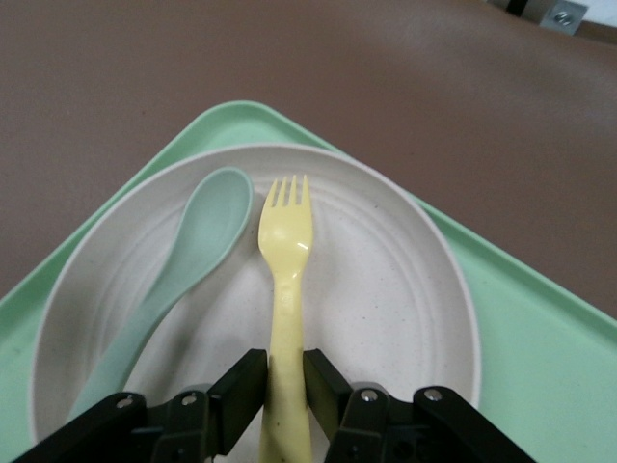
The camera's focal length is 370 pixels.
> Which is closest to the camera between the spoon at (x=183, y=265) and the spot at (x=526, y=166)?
the spoon at (x=183, y=265)
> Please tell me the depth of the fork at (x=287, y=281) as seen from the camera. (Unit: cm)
17.3 centimeters
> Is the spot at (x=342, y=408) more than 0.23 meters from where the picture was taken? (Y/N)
N
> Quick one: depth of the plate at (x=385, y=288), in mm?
188 millimeters
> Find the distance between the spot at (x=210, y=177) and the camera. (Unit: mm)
198 millimeters
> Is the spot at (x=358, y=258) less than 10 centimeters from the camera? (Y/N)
N
